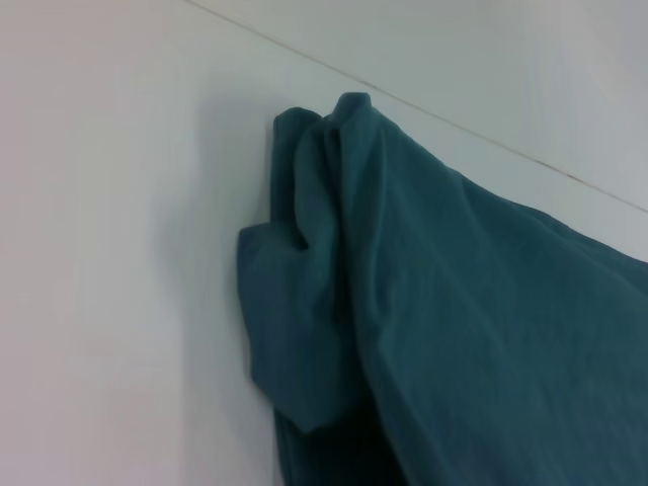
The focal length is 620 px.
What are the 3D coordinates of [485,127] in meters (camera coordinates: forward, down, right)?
(0.396, -0.077, 0.108)

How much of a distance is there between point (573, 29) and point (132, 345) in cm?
54.7

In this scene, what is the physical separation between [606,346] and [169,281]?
0.750ft

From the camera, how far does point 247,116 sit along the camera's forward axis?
0.278 metres

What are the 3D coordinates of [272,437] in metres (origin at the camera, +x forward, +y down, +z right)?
(0.206, 0.064, -0.015)

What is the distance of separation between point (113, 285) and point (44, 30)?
0.360 feet

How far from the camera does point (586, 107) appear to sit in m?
0.508

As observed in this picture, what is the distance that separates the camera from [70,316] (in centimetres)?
18.9

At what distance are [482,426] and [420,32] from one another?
282 mm

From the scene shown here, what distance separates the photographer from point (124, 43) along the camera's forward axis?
26.0cm

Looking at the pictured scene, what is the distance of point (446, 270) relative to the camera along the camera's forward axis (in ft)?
0.812

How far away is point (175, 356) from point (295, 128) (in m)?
0.117

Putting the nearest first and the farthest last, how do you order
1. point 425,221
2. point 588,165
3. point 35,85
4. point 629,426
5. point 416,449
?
1. point 416,449
2. point 35,85
3. point 425,221
4. point 629,426
5. point 588,165

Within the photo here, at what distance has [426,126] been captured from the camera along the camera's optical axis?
35.8 cm

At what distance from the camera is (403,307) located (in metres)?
0.216

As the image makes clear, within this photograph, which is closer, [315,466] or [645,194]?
[315,466]

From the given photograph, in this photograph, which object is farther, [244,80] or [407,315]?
[244,80]

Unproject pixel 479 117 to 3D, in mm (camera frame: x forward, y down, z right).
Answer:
(398, -83, 104)

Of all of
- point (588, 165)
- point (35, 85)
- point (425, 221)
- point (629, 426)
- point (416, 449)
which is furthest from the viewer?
point (588, 165)

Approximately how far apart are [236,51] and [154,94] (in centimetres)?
6.0

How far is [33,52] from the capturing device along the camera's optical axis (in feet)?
0.759

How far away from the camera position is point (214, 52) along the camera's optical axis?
28.7 centimetres

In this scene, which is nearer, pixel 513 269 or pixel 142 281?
pixel 142 281
